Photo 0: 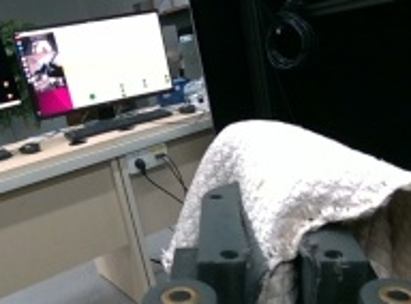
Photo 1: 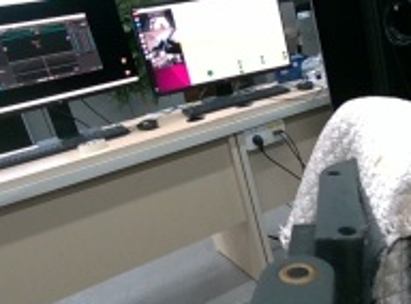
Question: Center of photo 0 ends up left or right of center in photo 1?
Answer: Right

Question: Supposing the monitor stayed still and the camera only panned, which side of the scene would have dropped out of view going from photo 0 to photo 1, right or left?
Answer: Right

